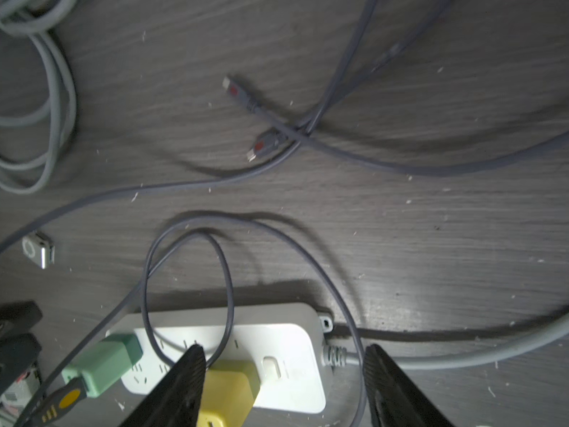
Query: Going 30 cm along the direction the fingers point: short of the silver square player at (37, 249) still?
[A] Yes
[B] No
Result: [B] No
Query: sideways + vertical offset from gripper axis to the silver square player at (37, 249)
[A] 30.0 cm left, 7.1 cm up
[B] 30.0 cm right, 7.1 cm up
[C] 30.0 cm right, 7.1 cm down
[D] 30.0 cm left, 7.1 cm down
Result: [D] 30.0 cm left, 7.1 cm down
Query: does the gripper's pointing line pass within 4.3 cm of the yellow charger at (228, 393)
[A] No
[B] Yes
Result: [A] No
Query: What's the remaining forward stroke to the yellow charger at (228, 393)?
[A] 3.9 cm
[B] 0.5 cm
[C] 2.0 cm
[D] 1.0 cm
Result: [A] 3.9 cm
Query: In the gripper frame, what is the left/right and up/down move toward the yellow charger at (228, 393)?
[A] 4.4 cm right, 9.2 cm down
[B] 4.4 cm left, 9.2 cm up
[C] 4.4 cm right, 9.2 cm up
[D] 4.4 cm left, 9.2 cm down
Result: [D] 4.4 cm left, 9.2 cm down
